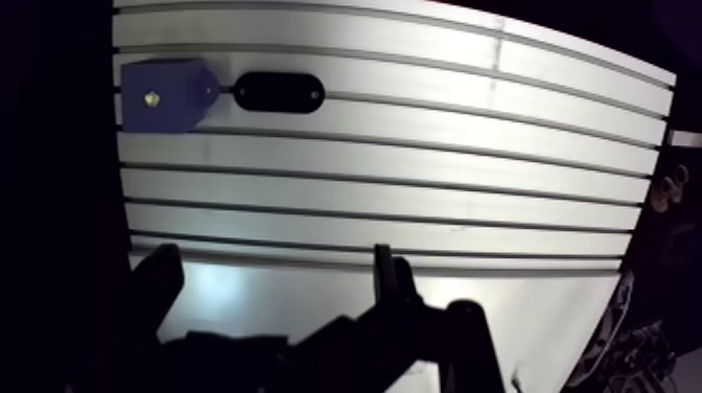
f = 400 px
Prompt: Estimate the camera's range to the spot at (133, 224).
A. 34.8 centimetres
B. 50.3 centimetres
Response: B. 50.3 centimetres

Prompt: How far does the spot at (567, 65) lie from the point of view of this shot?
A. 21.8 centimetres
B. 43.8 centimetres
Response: B. 43.8 centimetres

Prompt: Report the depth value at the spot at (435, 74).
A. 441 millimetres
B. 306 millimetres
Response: A. 441 millimetres

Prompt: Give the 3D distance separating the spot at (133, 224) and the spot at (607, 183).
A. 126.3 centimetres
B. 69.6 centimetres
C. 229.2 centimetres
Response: B. 69.6 centimetres

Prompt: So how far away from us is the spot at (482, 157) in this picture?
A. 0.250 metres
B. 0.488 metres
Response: B. 0.488 metres

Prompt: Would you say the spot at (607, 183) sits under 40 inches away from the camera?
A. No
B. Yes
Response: B. Yes

